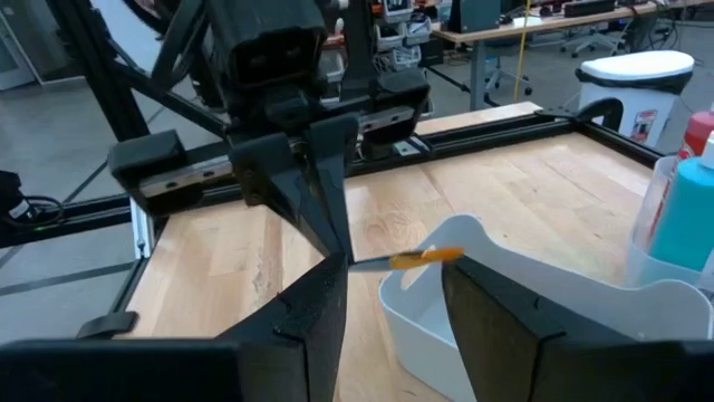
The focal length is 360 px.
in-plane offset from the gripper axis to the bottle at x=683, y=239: right: 0.233 m and down: 0.064 m
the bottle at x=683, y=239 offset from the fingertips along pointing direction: 0.147 m
